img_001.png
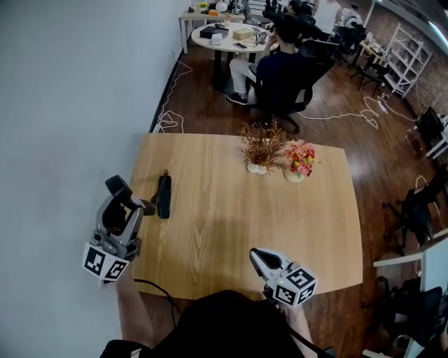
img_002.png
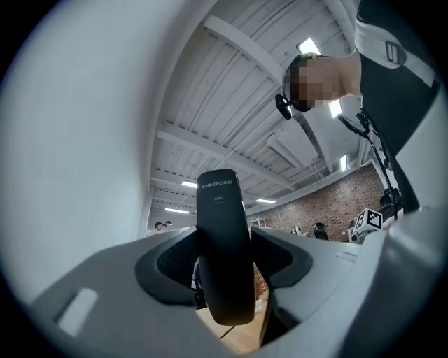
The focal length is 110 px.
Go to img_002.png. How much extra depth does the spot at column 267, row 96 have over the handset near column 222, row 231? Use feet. 4.3 ft
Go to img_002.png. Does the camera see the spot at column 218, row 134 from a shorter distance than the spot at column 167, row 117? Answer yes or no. no
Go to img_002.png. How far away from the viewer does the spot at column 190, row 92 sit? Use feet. 4.4 ft
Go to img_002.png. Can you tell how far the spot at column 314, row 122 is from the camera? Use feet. 4.8 ft
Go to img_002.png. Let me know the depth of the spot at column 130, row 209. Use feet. 5.6 ft
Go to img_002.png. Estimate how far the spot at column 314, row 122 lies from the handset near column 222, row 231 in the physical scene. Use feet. 8.1 ft
